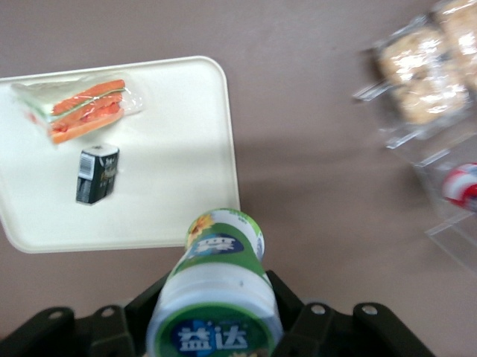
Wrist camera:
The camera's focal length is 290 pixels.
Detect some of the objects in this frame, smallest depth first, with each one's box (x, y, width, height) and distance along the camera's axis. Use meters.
- red white can: [442, 163, 35, 49], 0.288 m
- wrapped sandwich: [12, 76, 118, 68], 0.318 m
- small black box: [76, 144, 43, 61], 0.371 m
- white tray: [0, 57, 239, 196], 0.414 m

